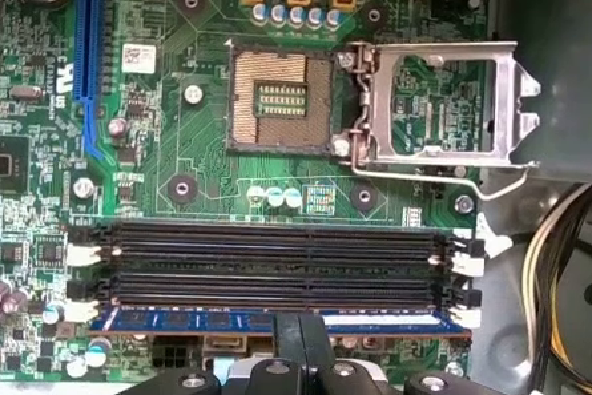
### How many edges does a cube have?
A cube has twelve edges.

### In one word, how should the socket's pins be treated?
Delicately

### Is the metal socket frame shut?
No, the metal frame is swung open beside the socket.

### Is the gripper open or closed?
It looks closed.

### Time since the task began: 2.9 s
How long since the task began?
2.9 s

### I need the width of the open CPU socket at (x=285, y=100). (Unit: centimetres)
about 4.0cm

